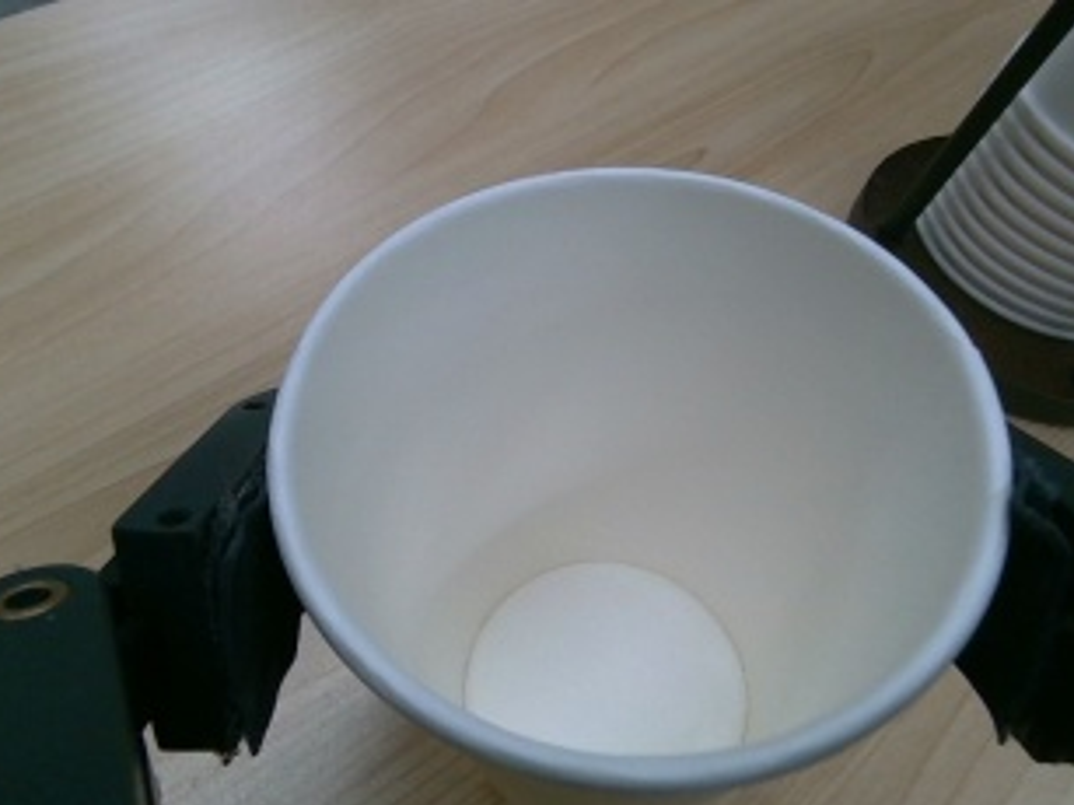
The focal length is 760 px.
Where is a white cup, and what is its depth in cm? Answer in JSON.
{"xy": [641, 456], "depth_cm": 12.9}
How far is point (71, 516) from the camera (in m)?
0.170
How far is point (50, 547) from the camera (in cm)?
16.6
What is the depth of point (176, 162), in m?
0.231
